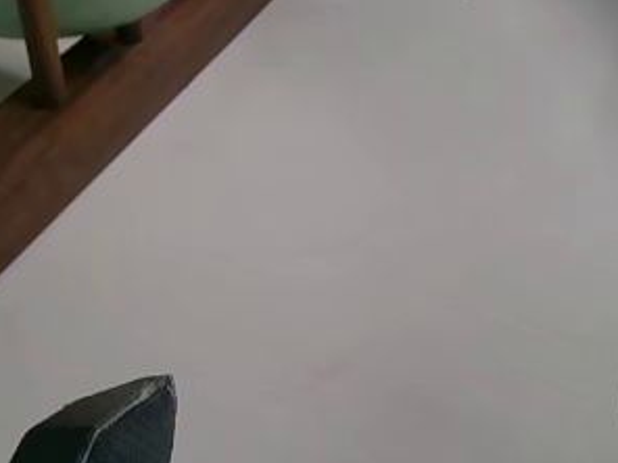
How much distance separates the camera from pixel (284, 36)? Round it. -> Approx. 28 cm.
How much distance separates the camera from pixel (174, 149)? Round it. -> Approx. 23 cm.
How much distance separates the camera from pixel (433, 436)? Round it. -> Approx. 17 cm.
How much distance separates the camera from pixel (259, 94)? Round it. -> Approx. 25 cm.
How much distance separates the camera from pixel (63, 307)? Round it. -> Approx. 19 cm.
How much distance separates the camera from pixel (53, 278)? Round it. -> Approx. 19 cm.
